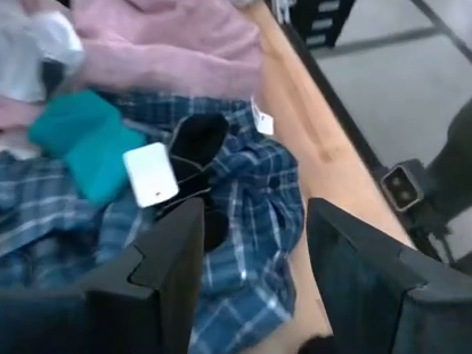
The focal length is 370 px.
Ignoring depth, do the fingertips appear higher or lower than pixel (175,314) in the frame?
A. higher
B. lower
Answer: A.
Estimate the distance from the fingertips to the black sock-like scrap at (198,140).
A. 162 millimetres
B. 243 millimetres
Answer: B.
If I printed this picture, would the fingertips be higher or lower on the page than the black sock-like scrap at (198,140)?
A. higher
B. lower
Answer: B.
